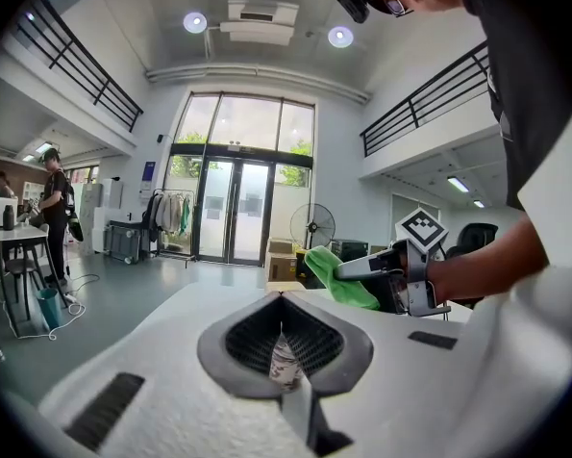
Q1. Locate any cloth with one point. (Use "can't see it" if it's out of view.)
A1. column 349, row 292

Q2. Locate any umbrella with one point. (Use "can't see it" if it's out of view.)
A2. can't see it

